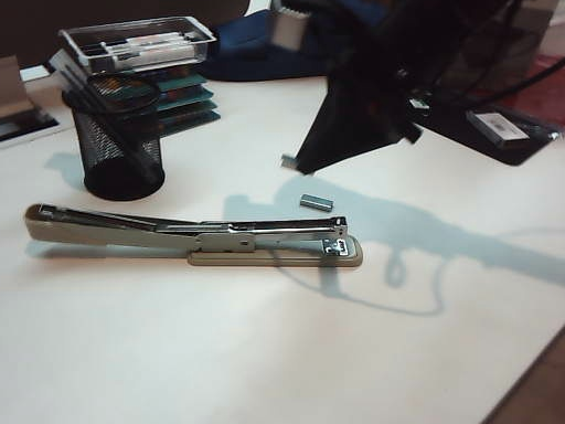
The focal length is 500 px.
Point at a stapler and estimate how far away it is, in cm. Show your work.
Location: (278, 242)
Edges: (29, 231), (359, 244)
Apparent size = sqrt((359 - 29)^2 + (244 - 231)^2) = 330 px
Physical size: about 29.1 cm
Depth = focal length * physical size / apparent size = 500 * 29.1 / 330 = 44.1 cm
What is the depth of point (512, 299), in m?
0.440
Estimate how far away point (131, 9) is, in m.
0.738
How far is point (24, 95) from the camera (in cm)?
65.2
